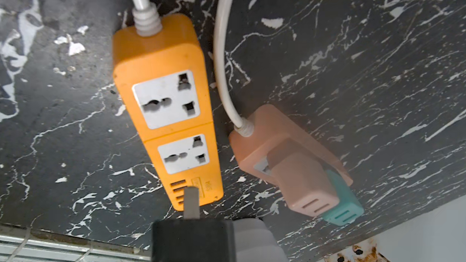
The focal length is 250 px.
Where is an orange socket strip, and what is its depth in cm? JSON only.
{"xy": [158, 74], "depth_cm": 13.4}
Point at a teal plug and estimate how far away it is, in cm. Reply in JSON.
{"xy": [339, 216], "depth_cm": 20.9}
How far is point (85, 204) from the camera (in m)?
0.258
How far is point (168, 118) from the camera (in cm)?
15.7
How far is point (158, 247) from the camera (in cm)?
7.9
